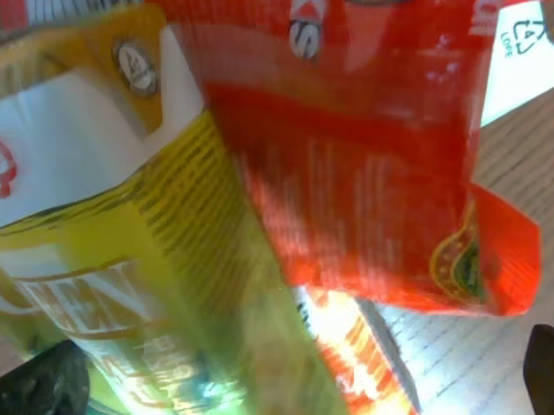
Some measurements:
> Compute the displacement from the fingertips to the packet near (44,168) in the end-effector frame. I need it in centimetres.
left by 3.8 centimetres; up by 4.8 centimetres; back by 0.8 centimetres
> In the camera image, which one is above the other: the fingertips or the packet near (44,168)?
the packet near (44,168)
